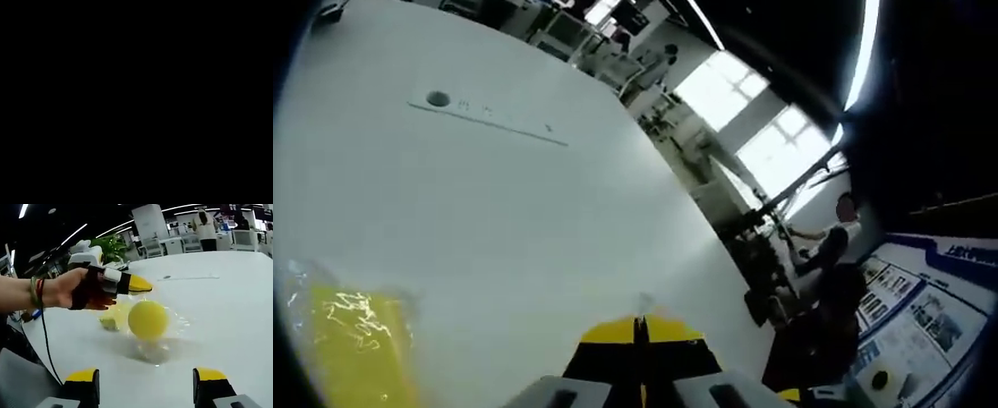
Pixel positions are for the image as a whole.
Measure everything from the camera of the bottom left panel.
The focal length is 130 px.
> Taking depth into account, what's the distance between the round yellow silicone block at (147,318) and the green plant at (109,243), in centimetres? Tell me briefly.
The round yellow silicone block at (147,318) and the green plant at (109,243) are 72.4 cm apart.
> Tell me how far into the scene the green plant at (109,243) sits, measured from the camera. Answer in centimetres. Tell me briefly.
The estimated depth of the green plant at (109,243) from the camera is 78.1 cm.
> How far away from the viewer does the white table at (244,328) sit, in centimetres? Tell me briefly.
From where the picture was taken, the white table at (244,328) is about 21.2 cm away.
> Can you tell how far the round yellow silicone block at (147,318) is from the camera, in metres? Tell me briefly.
From the lens, the round yellow silicone block at (147,318) is about 0.245 m away.
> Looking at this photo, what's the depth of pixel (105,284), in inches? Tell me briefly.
In this image, the depth of pixel (105,284) is roughly 9.6 in.
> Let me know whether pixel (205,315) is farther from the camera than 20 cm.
yes
